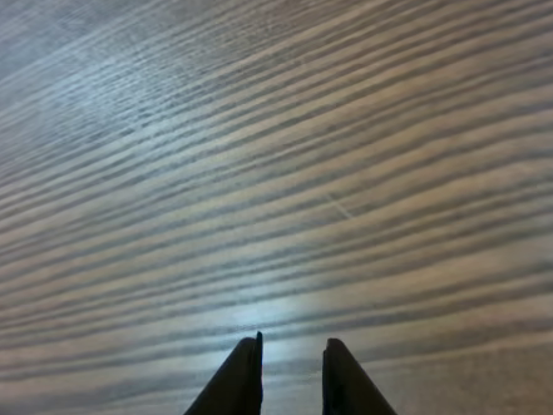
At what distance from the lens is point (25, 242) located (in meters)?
0.235

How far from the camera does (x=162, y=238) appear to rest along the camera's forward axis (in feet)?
0.678

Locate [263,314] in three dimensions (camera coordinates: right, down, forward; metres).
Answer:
(-0.006, 0.053, 0.202)

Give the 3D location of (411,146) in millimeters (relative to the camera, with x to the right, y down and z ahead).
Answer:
(54, -24, 158)

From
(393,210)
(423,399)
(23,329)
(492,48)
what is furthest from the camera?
(23,329)

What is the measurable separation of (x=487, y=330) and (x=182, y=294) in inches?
5.75

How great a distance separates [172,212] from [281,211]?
0.056 meters

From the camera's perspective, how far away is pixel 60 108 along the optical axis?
20.1 centimetres

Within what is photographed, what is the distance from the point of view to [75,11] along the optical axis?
0.603ft

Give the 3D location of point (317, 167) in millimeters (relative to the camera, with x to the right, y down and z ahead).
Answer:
(18, -17, 172)

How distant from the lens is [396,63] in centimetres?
15.1

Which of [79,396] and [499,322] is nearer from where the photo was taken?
[499,322]

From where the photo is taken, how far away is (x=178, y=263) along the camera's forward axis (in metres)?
0.208

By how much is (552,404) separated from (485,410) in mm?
28

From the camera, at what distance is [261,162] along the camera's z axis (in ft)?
0.587

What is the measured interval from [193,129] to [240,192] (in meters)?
0.035

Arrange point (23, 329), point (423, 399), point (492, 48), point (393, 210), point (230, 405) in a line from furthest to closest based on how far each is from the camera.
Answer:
point (23, 329) > point (423, 399) > point (393, 210) > point (492, 48) > point (230, 405)

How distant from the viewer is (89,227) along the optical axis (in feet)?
0.716

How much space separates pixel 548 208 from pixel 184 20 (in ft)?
0.535

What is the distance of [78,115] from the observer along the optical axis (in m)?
0.200

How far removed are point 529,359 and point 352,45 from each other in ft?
0.494

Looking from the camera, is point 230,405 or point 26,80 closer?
point 230,405

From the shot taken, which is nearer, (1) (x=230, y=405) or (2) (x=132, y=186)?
(1) (x=230, y=405)
